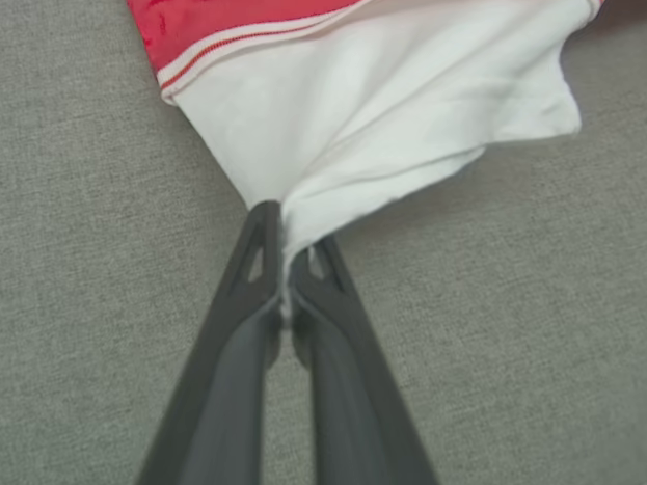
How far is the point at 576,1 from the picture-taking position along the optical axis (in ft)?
0.531

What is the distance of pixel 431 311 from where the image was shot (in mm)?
193

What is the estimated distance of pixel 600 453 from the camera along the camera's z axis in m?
0.195

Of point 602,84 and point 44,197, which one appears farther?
point 602,84

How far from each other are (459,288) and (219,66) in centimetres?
12.0

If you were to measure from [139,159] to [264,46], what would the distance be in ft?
0.212

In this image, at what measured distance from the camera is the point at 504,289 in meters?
0.201

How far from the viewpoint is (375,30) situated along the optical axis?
16.4 cm

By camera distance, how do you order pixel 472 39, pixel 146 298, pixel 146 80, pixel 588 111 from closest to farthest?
pixel 472 39 → pixel 146 298 → pixel 146 80 → pixel 588 111

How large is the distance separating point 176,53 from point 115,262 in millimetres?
86

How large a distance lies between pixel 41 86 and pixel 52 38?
0.084 feet

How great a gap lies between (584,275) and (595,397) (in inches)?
1.72

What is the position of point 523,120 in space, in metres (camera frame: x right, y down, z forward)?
(0.057, -0.035, 0.149)

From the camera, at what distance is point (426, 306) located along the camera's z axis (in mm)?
193

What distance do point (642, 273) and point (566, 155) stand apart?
5.4 cm

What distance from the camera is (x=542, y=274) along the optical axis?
205mm

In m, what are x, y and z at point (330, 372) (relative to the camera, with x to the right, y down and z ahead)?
(0.001, 0.017, 0.072)

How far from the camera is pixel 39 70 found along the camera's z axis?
19.3 centimetres

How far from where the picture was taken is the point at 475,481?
0.603 feet

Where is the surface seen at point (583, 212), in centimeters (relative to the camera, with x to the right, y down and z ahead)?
(10.3, -1.3, 21.4)

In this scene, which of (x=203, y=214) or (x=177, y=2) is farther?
(x=177, y=2)

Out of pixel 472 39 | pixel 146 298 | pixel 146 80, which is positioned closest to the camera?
pixel 472 39

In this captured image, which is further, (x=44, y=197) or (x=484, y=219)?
(x=484, y=219)
